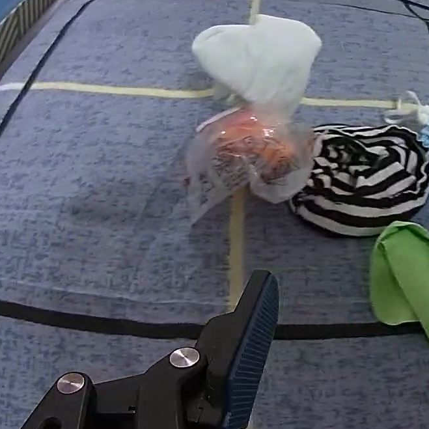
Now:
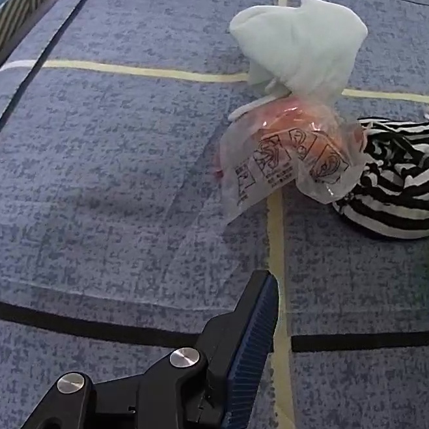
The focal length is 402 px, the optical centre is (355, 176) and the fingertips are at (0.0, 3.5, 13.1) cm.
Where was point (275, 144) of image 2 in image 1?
[231, 151]
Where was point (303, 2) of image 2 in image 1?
[258, 20]
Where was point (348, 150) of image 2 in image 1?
[300, 154]
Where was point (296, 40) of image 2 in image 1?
[250, 56]
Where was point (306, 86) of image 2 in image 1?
[261, 98]
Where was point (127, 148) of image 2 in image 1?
[105, 160]
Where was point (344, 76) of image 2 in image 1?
[299, 87]
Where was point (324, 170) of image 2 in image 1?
[275, 174]
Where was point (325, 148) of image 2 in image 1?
[275, 153]
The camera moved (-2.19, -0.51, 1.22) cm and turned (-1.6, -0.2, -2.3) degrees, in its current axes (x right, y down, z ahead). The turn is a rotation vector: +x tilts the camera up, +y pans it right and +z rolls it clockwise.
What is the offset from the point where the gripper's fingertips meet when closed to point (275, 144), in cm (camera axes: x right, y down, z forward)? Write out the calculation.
Same point in image 1: (231, 151)
Lens distortion: too large to triangulate
Estimated depth: about 16.1 cm
Right of the camera = (x - centre x) * depth / focal length = (275 - 355) * 16.1 / 402 = -3.2 cm
Down from the camera = (y - centre y) * depth / focal length = (144 - 176) * 16.1 / 402 = -1.3 cm
From the fingertips = (right, down, depth) - fingertips = (-3.2, -1.3, 16.1) - (0.0, 3.5, 13.1) = (-3.2, -4.8, 3.0) cm
Between the fingers? no
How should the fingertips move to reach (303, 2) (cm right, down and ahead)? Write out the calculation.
Same point in image 1: (258, 20)
Lens distortion: too large to triangulate
Estimated depth: about 18.1 cm
Right of the camera: about -2.5 cm
Down from the camera: about -8.5 cm
From the fingertips = (right, down, depth) - fingertips = (-2.5, -8.5, 18.1) - (0.0, 3.5, 13.1) = (-2.5, -12.0, 5.0) cm
Between the fingers? no
